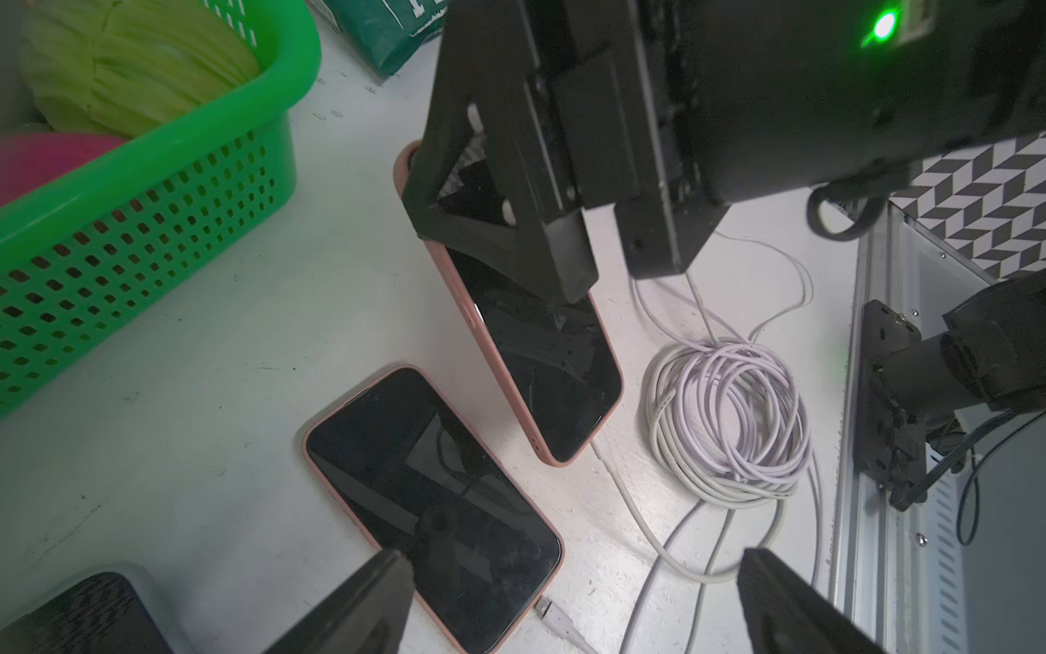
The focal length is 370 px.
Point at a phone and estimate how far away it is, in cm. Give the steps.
Pixel: (423, 486)
Edges: (350, 399), (525, 612)
Apparent span = √((525 - 350)² + (612 - 399)²) = 276 px
Physical span ≈ 14.8 cm
Distance from the camera = focal length × physical span / apparent span = 370 × 14.8 / 276 = 19.8 cm
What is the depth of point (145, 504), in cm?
17.6
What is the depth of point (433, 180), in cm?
11.7
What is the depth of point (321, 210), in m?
0.259
